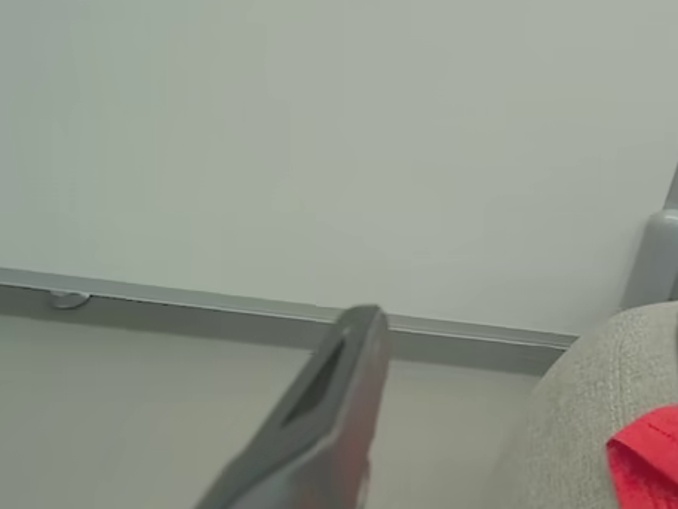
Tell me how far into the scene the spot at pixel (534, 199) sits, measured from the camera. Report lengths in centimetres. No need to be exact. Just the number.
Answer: 59
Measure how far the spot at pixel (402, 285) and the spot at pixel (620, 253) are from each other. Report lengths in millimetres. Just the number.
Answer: 201
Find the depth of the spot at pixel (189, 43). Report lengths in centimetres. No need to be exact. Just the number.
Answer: 57
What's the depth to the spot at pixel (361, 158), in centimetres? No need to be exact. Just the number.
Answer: 60
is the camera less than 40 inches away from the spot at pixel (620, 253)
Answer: yes
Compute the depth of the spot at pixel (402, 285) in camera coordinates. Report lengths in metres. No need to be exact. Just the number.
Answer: 0.67
